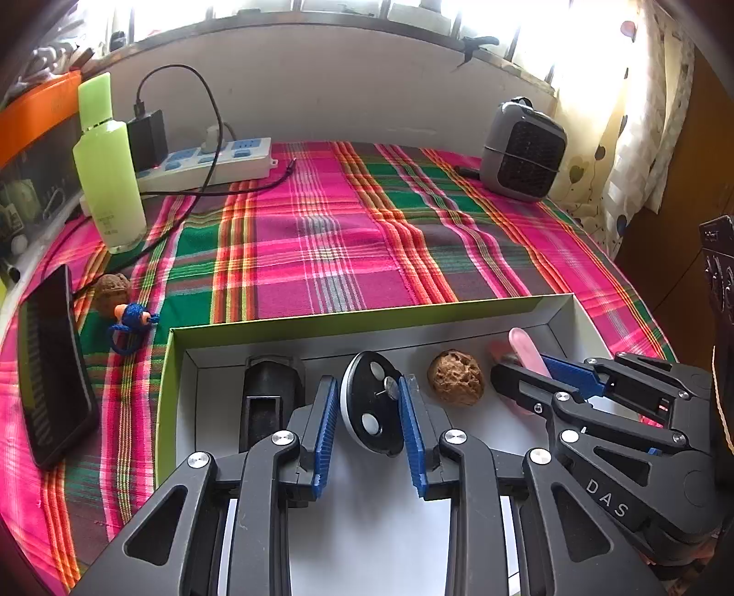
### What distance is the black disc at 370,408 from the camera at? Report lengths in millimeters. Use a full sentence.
Measured from the camera, the black disc at 370,408 is 107 millimeters away.

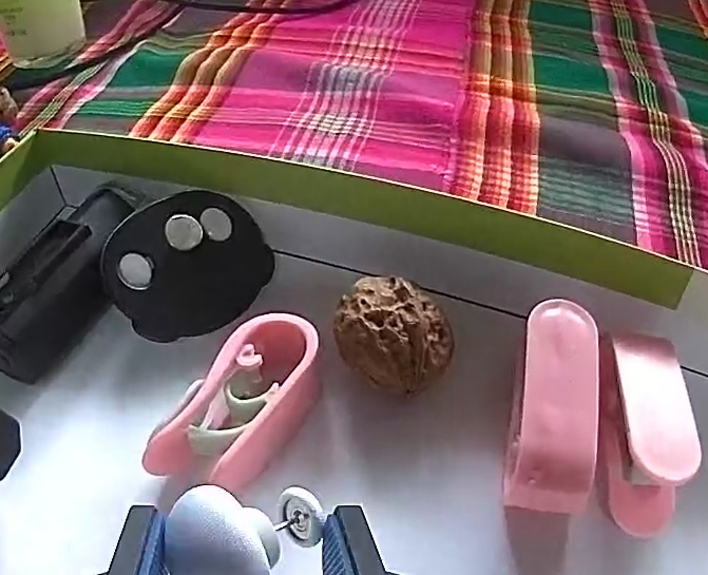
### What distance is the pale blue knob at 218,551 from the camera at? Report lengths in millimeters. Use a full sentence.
Measured from the camera, the pale blue knob at 218,551 is 99 millimeters away.

